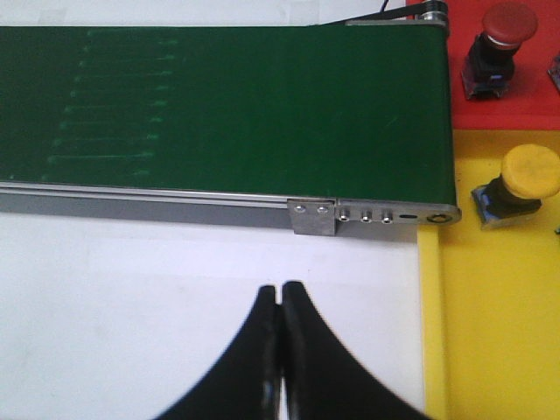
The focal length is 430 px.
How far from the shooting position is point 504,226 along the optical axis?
340 mm

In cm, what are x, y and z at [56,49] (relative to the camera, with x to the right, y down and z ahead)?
(-18.8, -12.8, 37.1)

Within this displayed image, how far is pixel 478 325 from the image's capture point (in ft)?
1.041

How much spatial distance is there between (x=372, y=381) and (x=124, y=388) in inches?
12.30

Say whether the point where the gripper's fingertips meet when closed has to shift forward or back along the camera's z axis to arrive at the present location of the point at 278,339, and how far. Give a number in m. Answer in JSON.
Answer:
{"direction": "back", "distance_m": 0.030}

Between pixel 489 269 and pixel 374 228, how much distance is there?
0.090 metres

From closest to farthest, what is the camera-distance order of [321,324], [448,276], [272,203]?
1. [321,324]
2. [272,203]
3. [448,276]

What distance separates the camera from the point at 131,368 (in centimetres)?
33.5

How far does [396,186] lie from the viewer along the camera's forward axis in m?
0.292

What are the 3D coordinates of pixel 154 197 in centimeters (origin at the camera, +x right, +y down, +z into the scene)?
(-9.0, -0.2, 31.5)

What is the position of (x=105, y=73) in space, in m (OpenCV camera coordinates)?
(-0.141, -0.104, 0.356)

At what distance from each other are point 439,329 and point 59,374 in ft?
0.944

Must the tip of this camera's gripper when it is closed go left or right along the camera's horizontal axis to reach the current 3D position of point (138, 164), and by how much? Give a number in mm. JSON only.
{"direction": "left", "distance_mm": 106}

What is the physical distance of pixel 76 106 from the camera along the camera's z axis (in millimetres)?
347

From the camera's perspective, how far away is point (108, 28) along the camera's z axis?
37.3 centimetres

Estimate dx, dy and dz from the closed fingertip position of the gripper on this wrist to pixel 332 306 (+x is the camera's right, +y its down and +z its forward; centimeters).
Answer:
(4.0, 5.1, 21.9)

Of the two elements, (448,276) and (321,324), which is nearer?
(321,324)

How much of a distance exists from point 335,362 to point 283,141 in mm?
250

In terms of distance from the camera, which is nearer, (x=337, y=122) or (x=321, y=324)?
(x=321, y=324)

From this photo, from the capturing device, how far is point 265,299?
0.102 metres

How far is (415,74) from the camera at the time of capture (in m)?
0.324

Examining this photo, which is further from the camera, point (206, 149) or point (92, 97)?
point (92, 97)

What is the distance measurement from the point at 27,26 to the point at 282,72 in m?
0.235

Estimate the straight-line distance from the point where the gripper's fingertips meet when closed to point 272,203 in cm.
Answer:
18.9

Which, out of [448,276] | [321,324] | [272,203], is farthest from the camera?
[448,276]

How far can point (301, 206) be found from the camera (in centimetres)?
30.1

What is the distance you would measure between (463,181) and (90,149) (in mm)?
298
